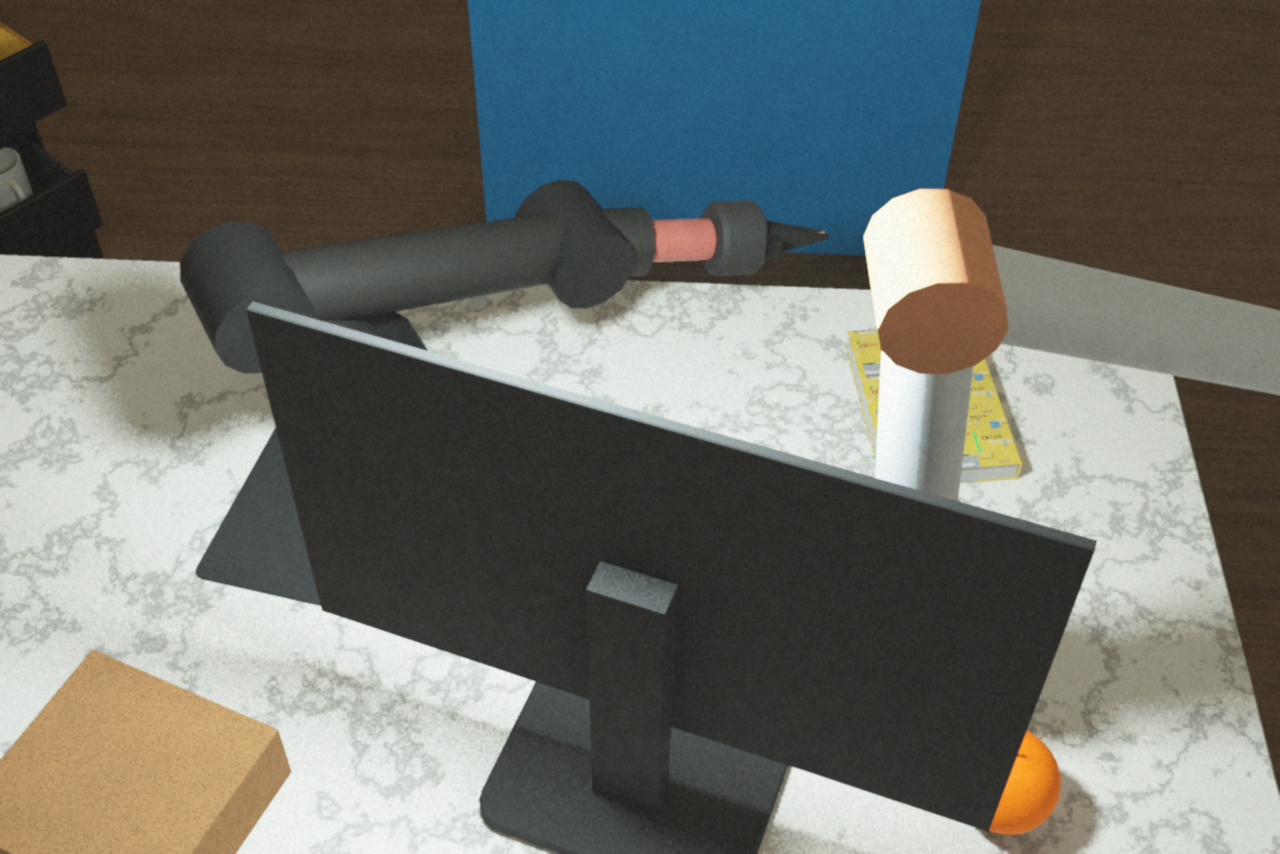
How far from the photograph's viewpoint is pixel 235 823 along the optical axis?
1.163 m

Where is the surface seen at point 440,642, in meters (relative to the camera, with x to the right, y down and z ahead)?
(-0.154, 0.166, 1.182)

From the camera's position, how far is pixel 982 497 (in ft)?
4.682

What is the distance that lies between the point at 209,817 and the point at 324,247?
0.459 meters

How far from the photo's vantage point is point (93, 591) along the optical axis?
1.347 meters

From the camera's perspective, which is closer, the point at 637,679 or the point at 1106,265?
the point at 637,679

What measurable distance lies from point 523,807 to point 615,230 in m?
0.527

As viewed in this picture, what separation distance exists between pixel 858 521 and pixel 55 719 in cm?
66.9

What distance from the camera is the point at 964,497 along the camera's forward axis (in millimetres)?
1427

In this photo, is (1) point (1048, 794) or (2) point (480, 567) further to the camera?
(1) point (1048, 794)

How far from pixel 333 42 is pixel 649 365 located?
181.0cm

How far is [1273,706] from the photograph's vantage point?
2063mm

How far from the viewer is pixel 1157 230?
106.90 inches

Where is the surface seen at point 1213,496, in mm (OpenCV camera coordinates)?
(865, 105, 2307)

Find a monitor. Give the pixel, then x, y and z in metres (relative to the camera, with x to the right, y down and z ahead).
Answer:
[681, 593], at (0.028, 0.111, 1.018)

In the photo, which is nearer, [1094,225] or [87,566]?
[87,566]

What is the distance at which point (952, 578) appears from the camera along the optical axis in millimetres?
907

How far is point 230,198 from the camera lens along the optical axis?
275.2 centimetres
